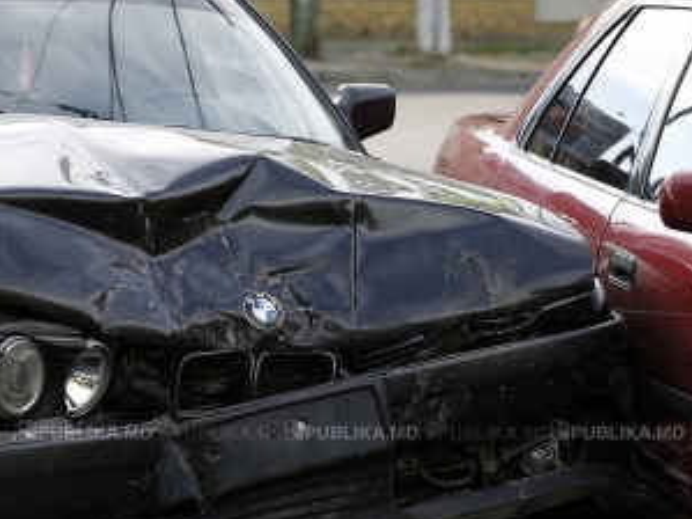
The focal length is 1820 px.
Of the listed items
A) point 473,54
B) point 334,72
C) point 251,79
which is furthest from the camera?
point 473,54

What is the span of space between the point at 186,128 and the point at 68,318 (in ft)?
4.60

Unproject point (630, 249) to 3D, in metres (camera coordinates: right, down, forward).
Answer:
(0.73, -0.03, 4.63)

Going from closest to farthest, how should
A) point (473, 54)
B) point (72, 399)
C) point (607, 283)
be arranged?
point (72, 399) → point (607, 283) → point (473, 54)

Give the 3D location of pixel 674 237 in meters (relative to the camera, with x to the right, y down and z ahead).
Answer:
(0.81, -0.05, 4.45)

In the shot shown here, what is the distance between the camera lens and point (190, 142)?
14.9ft

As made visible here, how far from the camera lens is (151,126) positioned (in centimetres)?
501

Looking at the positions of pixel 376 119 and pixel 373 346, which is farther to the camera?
pixel 376 119

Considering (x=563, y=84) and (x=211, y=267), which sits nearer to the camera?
(x=211, y=267)

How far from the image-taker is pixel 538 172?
5.48 metres

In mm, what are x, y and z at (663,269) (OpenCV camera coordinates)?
(778, 25, 4437)

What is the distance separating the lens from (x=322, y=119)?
5508 mm

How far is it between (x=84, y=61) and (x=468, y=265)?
163cm

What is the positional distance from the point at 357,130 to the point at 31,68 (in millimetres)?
1091

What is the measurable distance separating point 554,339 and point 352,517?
0.65m

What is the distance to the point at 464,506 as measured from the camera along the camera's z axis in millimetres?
4059

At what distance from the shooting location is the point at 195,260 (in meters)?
4.02

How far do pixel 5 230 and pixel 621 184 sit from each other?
1.80 metres

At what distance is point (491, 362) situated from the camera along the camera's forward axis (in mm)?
4070

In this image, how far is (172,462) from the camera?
12.3ft

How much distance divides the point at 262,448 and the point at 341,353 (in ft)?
1.13

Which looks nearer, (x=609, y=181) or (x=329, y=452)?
(x=329, y=452)

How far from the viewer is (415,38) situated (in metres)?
32.5
